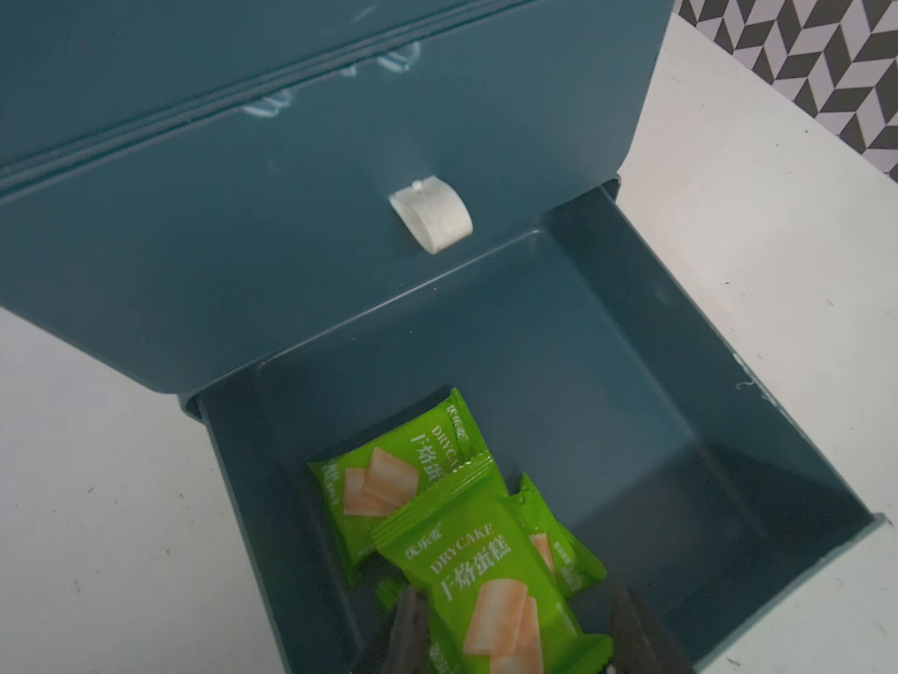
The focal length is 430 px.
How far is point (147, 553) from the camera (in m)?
0.196
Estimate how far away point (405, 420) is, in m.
0.219
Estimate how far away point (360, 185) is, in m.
0.122
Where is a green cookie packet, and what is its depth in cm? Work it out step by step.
Pixel: (505, 603)
Endpoints: (443, 628), (544, 562)
Span in pixels = sqrt((544 - 443)^2 + (628 - 562)^2) = 121 px
Real span ≈ 4.2 cm
Depth = focal length * real span / span in pixels = 430 * 4.2 / 121 = 14.9 cm
